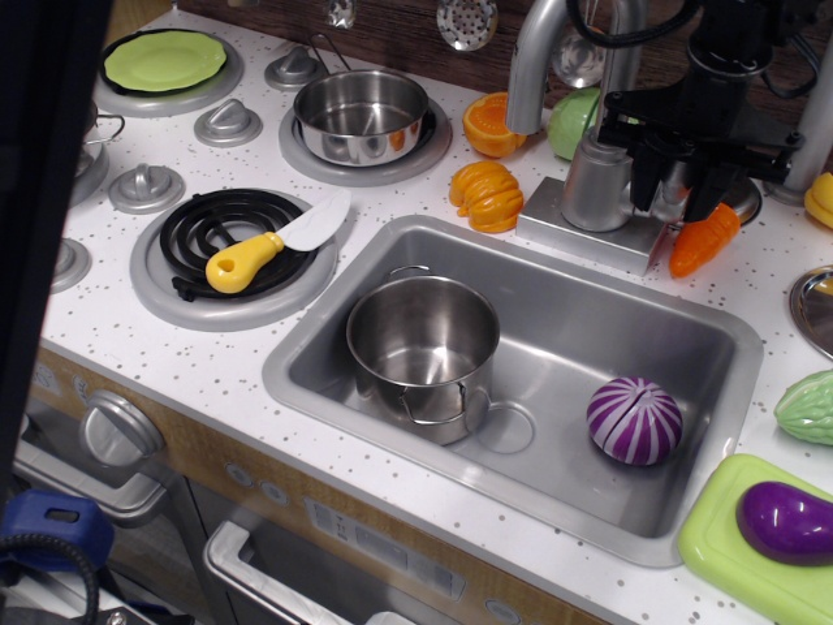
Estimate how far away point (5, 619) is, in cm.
26.3
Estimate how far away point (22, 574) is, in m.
0.273
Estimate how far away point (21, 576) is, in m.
0.273
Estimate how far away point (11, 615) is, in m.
0.264
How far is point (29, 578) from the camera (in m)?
0.272
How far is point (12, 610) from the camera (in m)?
0.265
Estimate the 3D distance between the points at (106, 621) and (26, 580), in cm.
3.4
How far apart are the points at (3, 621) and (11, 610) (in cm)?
0.4
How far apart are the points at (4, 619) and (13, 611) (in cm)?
0.3
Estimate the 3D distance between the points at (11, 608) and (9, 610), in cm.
0.1
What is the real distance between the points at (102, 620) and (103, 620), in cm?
0.0
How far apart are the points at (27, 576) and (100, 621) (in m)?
0.033
